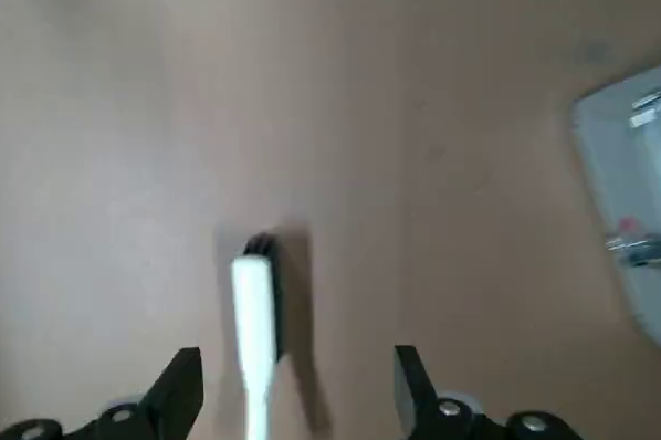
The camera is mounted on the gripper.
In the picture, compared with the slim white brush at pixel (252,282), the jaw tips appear lower.
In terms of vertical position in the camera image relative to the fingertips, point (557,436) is further down.
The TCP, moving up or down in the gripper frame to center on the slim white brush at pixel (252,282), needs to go 5.0 cm down.
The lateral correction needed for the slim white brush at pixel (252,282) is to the left.
